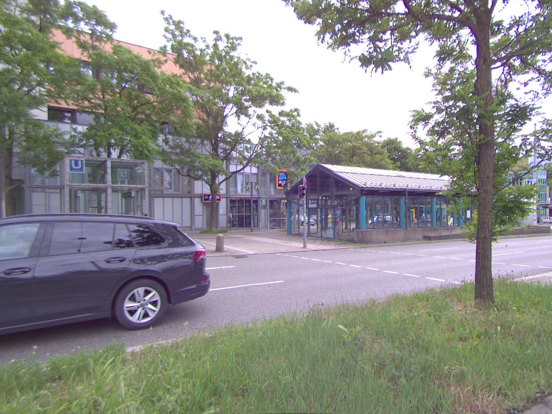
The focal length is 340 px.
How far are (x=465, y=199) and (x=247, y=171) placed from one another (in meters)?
29.3

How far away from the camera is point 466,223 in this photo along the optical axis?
456cm

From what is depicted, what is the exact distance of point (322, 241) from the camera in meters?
18.1

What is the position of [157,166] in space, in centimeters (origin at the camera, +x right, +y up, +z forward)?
(-973, 320, 2871)

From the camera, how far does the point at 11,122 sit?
16.2 m

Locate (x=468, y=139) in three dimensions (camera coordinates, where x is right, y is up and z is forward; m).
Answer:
(2.54, 0.86, 4.33)

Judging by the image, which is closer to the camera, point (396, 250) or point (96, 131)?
point (396, 250)

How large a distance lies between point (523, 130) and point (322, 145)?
2751cm

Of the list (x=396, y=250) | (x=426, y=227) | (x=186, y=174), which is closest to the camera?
(x=396, y=250)

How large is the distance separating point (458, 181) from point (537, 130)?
4.56 ft

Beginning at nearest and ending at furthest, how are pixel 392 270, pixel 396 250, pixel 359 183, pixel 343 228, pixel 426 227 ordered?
pixel 392 270
pixel 396 250
pixel 359 183
pixel 426 227
pixel 343 228

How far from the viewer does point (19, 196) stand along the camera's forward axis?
1019 inches

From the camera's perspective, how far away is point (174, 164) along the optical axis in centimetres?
2923

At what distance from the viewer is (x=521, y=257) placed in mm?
10945

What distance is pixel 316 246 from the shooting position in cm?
1585

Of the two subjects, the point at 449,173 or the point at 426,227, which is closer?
the point at 449,173

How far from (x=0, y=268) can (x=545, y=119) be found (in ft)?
22.5

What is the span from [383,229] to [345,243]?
3.50 meters

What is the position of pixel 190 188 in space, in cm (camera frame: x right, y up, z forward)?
(-739, 155, 2995)

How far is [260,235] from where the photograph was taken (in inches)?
844

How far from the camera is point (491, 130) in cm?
478

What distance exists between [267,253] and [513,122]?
1060 centimetres

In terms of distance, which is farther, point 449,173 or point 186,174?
point 186,174
